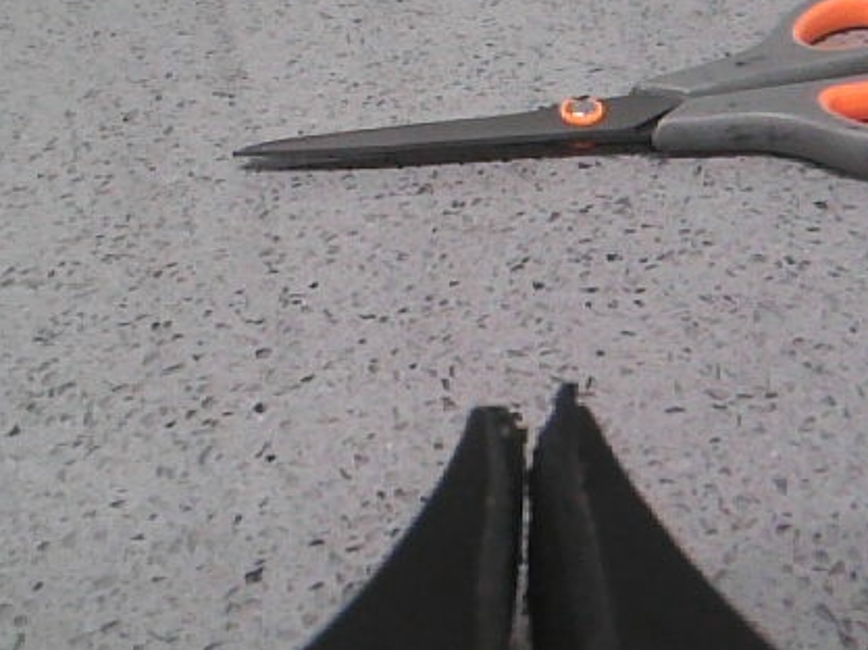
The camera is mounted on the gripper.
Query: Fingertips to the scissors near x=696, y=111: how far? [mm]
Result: Approximately 146 millimetres.
